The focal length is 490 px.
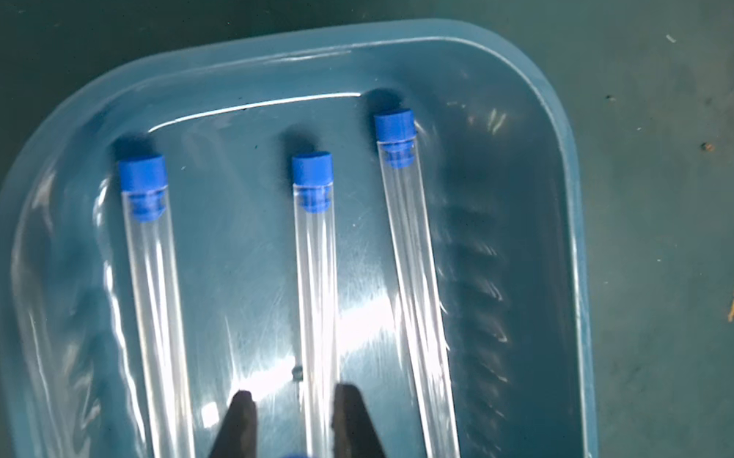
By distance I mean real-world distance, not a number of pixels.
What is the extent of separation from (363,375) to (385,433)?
0.093ft

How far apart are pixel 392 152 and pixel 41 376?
0.134 metres

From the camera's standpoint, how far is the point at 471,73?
0.512 ft

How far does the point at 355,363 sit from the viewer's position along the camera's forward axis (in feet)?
0.713

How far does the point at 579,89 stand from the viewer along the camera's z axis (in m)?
0.237

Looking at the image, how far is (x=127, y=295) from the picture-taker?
0.556ft

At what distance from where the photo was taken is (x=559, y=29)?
0.225 metres

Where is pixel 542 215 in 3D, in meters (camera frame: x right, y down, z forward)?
(0.055, -0.006, 0.170)

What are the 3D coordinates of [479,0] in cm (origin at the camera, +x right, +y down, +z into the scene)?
(4.7, -9.1, 20.6)

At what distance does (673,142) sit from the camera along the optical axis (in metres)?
0.266

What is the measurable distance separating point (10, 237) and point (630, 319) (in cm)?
27.6

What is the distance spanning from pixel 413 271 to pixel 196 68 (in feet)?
0.430

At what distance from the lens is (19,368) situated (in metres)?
0.107

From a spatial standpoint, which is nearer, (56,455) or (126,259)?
(56,455)

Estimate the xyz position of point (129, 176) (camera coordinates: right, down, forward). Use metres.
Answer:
(-0.079, -0.016, 0.153)

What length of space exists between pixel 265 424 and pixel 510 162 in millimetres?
133

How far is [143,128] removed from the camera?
0.159m

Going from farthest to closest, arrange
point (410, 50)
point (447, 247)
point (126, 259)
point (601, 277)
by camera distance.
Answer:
point (601, 277)
point (447, 247)
point (126, 259)
point (410, 50)

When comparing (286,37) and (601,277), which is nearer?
(286,37)

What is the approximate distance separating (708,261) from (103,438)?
297 millimetres

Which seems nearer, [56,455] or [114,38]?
[56,455]

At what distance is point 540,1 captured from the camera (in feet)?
0.716

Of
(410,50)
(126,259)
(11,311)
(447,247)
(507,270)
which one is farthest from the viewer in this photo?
(447,247)
